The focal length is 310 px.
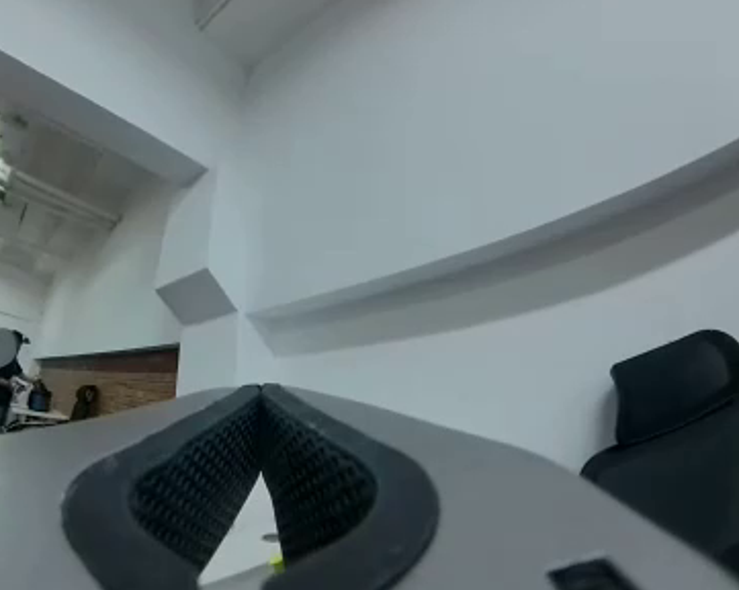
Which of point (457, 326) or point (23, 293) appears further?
point (23, 293)

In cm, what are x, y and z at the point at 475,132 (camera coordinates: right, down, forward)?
(32.0, -43.3, 81.7)

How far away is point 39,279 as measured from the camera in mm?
3588

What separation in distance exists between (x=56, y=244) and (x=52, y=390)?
2.161 meters

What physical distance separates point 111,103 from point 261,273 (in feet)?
2.968

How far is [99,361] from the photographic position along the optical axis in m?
2.049

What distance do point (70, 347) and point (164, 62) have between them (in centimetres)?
302.5

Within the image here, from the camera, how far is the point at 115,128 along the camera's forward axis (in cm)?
80.7

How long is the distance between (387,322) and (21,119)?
2859 mm

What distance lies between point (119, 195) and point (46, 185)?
800 millimetres

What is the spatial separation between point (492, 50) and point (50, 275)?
6.864 metres

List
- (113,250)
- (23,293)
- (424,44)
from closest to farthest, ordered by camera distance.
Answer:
(424,44) → (113,250) → (23,293)

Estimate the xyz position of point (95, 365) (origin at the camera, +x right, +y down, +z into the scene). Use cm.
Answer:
(-236.2, 77.5, 207.4)

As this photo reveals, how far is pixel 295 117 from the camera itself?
3.969 feet

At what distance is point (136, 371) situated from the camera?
5.586ft

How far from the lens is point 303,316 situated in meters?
1.162

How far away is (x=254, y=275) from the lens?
1.098 metres

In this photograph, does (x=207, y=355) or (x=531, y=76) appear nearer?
(x=531, y=76)

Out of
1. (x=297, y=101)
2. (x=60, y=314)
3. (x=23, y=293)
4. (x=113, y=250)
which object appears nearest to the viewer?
(x=297, y=101)

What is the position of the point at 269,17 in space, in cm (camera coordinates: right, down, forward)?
(-46.2, -159.3, 128.2)

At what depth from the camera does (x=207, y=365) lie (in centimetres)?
107.9

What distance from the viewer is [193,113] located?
1120 millimetres

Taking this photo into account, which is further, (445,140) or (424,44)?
(424,44)
